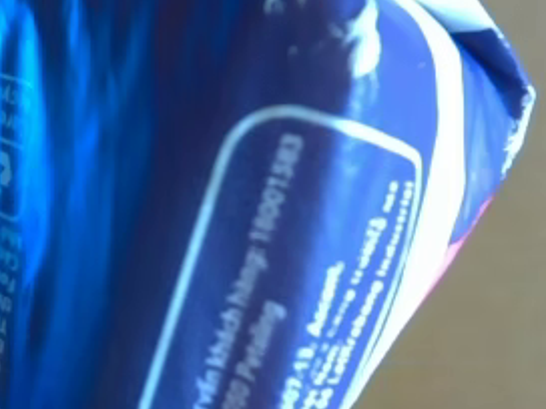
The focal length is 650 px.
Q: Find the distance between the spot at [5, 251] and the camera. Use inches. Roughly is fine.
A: 3 inches
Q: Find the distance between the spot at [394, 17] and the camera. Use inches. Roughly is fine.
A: 2 inches
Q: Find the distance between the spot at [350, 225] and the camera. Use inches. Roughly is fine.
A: 2 inches
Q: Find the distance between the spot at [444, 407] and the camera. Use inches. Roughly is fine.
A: 15 inches
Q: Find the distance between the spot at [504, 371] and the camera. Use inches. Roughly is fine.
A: 14 inches
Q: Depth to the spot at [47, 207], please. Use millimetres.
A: 63 millimetres
